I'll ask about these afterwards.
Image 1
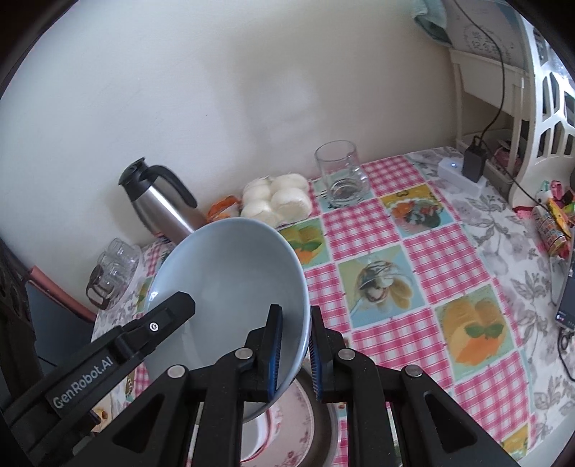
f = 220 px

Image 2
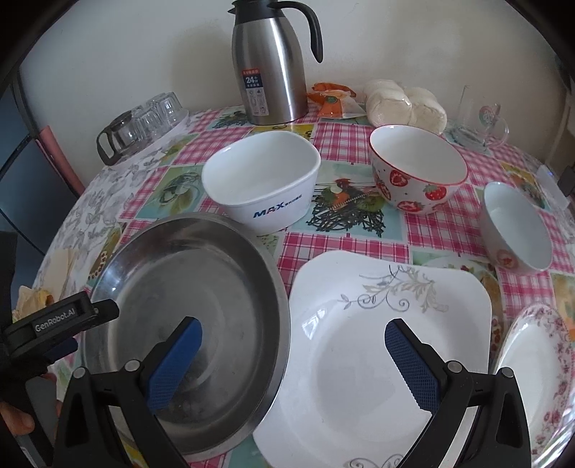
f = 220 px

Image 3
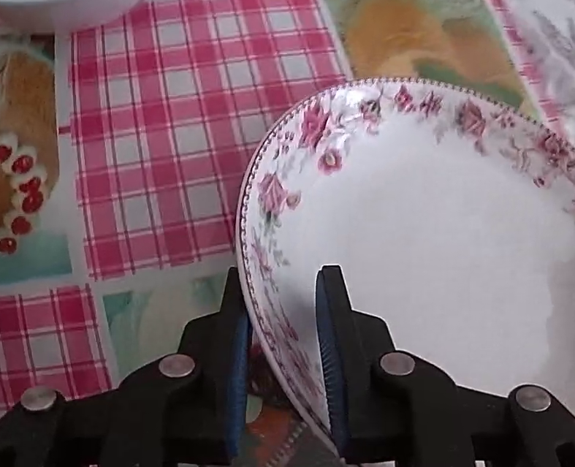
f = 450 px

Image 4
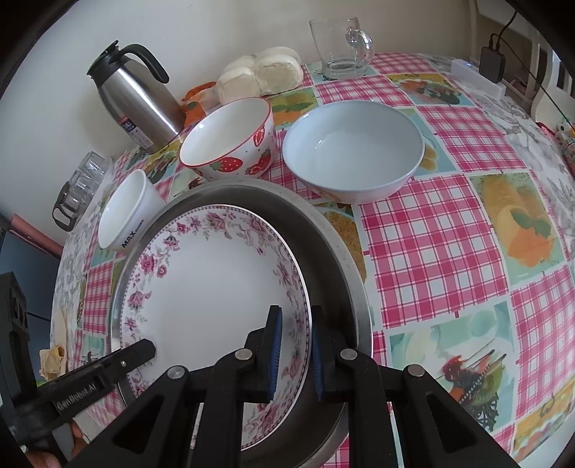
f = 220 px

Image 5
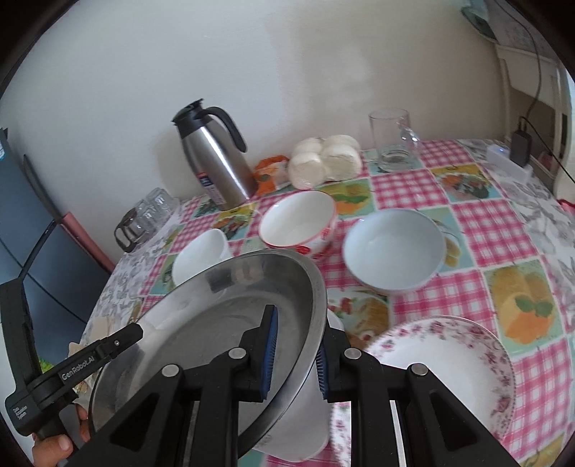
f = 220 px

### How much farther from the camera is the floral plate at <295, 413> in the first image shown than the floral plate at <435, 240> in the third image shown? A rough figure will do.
6 cm

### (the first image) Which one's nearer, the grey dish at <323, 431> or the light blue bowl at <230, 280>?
the light blue bowl

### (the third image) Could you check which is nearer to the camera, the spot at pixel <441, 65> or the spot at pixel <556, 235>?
the spot at pixel <556, 235>

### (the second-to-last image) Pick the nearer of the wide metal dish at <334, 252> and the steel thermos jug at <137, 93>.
the wide metal dish

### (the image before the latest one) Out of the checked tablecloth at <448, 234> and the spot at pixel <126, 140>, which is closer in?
the checked tablecloth at <448, 234>

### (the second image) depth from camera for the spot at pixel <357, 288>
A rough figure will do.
~17 cm

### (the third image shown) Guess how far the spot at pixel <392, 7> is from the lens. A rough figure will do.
~22 cm

